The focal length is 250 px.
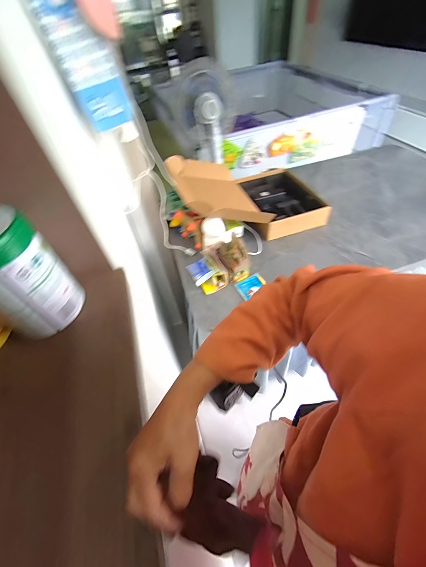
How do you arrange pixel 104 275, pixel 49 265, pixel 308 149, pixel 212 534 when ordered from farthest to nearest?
1. pixel 308 149
2. pixel 104 275
3. pixel 49 265
4. pixel 212 534

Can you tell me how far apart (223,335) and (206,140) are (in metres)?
1.812

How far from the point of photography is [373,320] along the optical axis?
0.577 feet

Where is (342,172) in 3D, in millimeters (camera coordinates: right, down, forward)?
(678, -578, 1299)

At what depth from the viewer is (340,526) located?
15.6 cm

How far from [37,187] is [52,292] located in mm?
197

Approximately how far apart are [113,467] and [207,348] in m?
0.202

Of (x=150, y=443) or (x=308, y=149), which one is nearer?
(x=150, y=443)

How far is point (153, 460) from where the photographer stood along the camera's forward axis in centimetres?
23.6

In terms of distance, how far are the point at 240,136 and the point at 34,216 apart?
1989 millimetres

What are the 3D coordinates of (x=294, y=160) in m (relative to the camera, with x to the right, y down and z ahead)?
(0.800, -1.206, 2.432)

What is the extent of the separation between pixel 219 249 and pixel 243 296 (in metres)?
0.194

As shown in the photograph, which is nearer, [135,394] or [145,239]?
[135,394]

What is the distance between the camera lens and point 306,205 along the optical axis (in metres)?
1.082

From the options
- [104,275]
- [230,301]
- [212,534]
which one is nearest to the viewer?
[212,534]

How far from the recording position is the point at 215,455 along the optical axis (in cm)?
110.8

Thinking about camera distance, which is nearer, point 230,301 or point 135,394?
point 135,394

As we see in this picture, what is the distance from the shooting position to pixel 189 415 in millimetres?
258

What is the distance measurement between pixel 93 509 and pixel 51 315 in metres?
0.290

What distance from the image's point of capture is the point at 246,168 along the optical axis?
7.340 ft

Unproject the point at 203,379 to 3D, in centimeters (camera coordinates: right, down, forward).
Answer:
(-1.0, 10.4, 27.0)

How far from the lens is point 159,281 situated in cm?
131.8

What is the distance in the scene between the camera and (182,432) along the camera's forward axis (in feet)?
0.814
